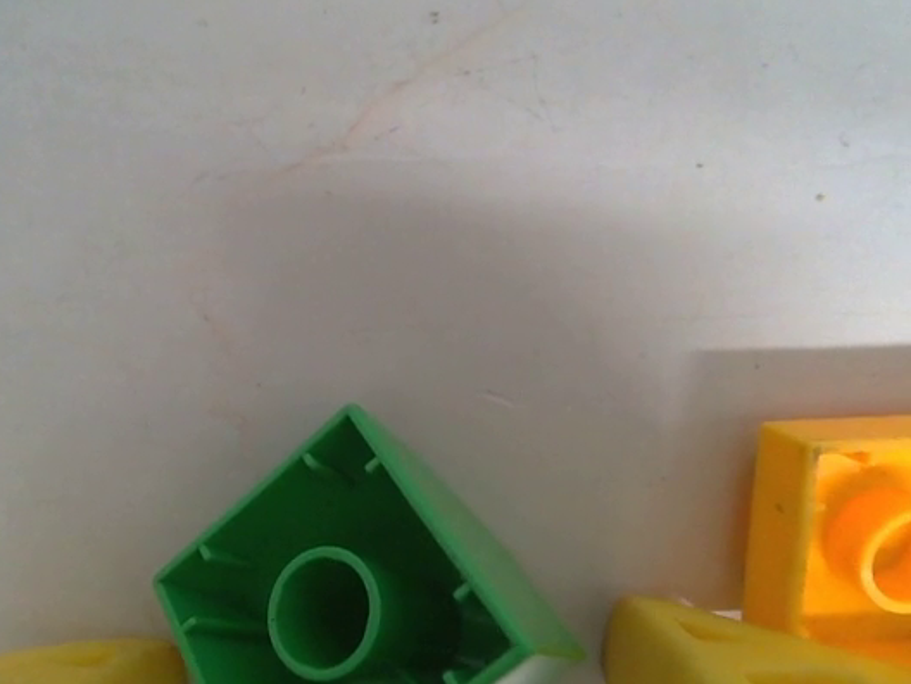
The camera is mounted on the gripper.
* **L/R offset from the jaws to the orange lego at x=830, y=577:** Right 56 millimeters
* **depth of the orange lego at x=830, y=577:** 82 millimeters
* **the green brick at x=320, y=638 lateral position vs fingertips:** Left 7 millimeters
